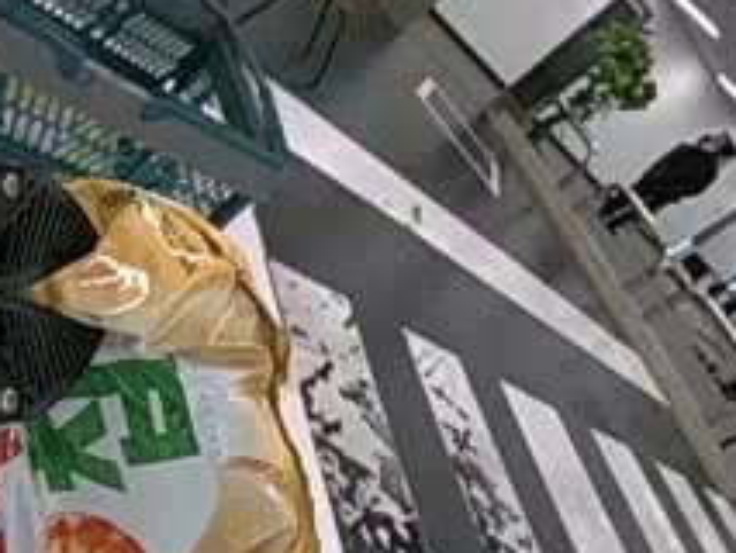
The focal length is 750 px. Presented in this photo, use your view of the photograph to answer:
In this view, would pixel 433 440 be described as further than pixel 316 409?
Yes

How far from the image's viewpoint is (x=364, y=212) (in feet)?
11.363

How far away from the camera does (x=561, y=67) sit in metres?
10.870

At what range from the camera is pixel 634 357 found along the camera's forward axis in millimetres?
6337

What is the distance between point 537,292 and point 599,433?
1.270 metres

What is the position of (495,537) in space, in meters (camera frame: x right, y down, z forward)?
(0.421, 0.865, 2.488)

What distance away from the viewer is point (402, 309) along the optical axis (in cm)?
309.2

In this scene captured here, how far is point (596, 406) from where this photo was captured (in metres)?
4.502

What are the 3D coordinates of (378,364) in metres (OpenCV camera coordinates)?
(0.033, 0.307, 2.607)

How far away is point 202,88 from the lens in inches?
26.23

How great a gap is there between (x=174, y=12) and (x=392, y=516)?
1.730 meters

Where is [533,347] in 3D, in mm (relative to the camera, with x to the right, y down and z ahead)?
(920, 397, 4227)

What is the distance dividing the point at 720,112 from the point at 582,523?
9815mm

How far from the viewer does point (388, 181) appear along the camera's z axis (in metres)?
4.073

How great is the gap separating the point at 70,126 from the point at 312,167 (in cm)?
289.5

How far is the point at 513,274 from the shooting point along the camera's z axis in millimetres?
4937

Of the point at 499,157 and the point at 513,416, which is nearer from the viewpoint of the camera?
the point at 513,416

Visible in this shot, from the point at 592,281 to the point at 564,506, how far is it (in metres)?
4.248

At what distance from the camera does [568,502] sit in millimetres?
3195

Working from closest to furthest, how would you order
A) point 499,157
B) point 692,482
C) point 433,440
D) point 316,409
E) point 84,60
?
point 84,60, point 316,409, point 433,440, point 692,482, point 499,157

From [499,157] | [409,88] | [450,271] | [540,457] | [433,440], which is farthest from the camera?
[499,157]

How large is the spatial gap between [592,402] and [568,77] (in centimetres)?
751.5

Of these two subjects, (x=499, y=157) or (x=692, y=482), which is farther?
(x=499, y=157)
